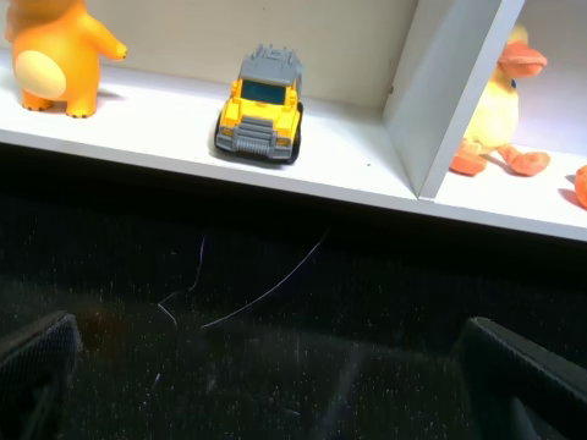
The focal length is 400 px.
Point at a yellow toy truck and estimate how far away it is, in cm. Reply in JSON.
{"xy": [262, 103], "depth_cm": 28.5}
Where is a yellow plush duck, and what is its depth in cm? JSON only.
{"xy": [498, 110], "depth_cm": 33.0}
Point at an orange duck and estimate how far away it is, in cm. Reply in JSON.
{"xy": [56, 55], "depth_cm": 29.5}
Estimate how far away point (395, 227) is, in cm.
43.4
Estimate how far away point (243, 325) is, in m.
0.296
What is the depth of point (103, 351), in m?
0.262
